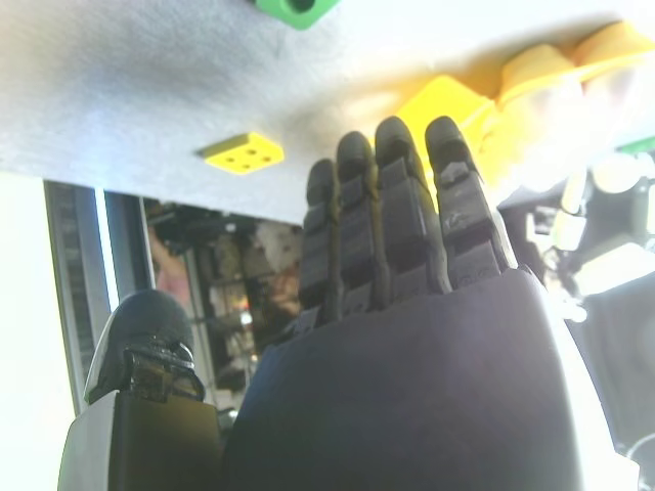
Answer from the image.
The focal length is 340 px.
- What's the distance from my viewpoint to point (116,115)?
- 17.2 centimeters.
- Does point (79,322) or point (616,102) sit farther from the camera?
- Point (79,322).
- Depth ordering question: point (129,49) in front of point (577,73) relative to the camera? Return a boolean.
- True
